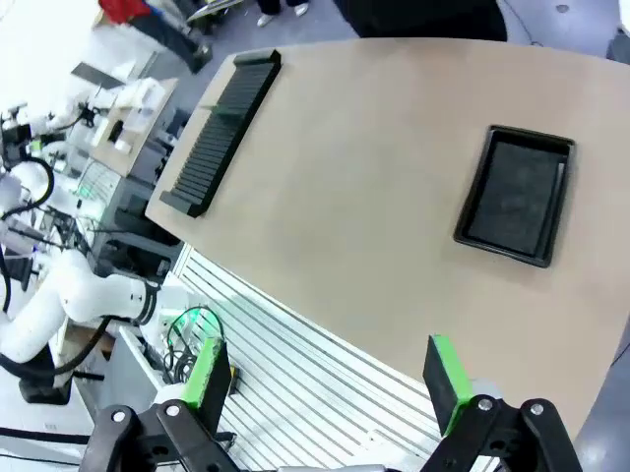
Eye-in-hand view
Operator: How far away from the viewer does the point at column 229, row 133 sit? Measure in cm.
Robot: I'd say 84.9 centimeters.
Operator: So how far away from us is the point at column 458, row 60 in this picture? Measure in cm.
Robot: Estimated at 56.2 centimeters.
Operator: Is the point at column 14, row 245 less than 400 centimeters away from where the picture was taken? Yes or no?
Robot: Yes.
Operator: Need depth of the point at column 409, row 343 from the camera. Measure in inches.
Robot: Close to 19.0 inches.
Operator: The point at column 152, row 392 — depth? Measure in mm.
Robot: 915 millimeters or so.
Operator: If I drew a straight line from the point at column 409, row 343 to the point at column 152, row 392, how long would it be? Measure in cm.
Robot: Best guess: 82.2 centimeters.
